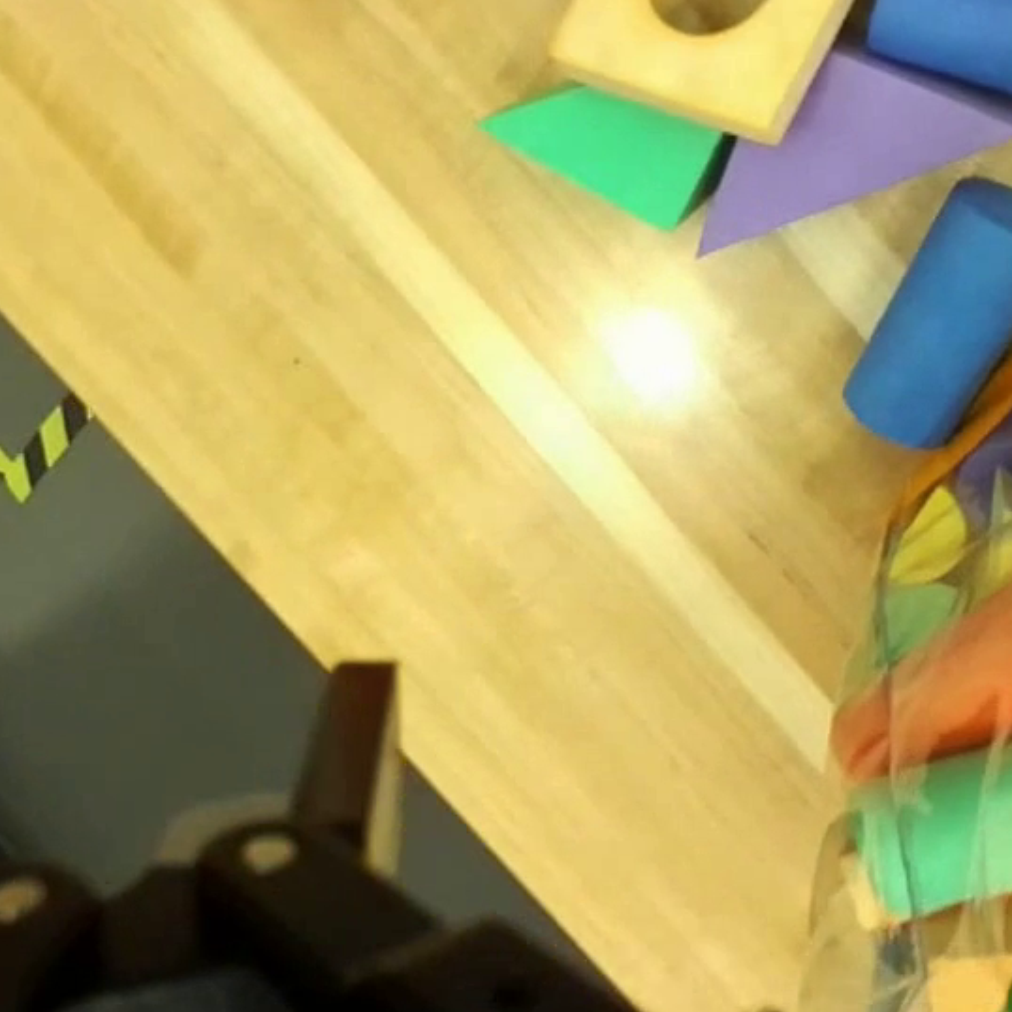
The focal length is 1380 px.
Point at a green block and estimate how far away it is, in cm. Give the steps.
Position in the image: (631, 151)
Edge pixels: (531, 101), (708, 190)
Size in pixels = sqrt((708 - 531)**2 + (190 - 101)**2) = 198 px
Real size ~ 6.3 cm
Depth = focal length * real size / size in pixels = 1380 * 6.3 / 198 = 43.9 cm
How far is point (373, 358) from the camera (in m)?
0.55
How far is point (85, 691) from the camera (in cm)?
225.4
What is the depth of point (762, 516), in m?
0.52
